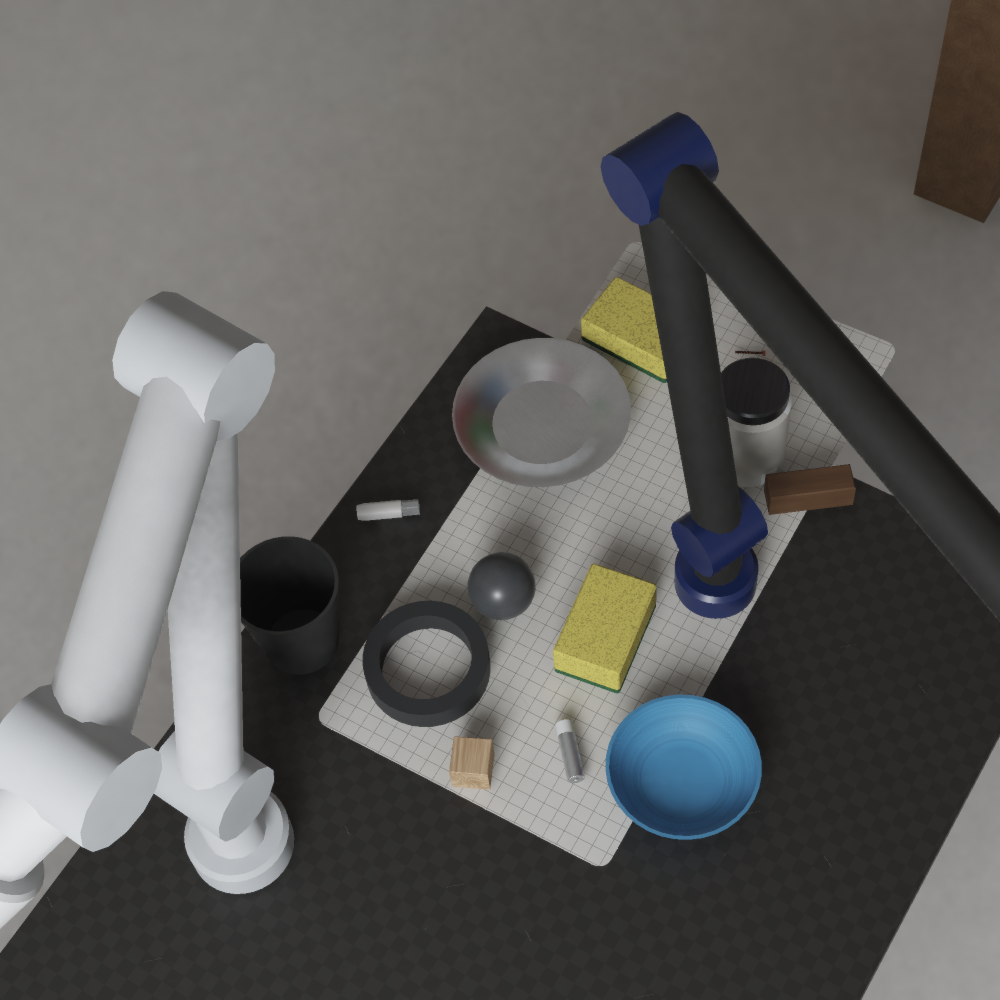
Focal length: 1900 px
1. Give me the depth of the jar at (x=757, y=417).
1.55 m
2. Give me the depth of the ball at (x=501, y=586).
1.55 m
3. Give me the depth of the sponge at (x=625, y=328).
1.70 m
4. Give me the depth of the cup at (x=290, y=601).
1.60 m
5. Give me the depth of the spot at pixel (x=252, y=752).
1.55 m
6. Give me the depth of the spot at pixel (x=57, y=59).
3.24 m
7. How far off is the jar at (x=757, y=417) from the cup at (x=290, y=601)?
0.42 m
